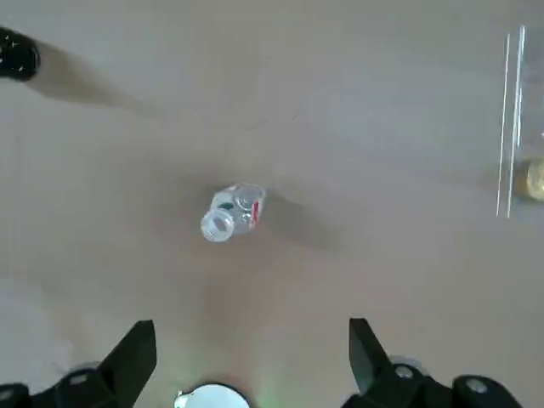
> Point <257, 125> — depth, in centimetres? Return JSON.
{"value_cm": 57.7}
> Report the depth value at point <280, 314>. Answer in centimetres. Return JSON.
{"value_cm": 63.6}
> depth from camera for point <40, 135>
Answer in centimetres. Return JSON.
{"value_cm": 64.4}
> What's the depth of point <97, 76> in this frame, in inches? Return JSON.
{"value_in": 23.8}
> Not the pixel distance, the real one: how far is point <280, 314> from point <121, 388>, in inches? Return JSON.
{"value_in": 21.7}
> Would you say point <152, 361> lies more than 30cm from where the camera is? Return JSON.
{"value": false}
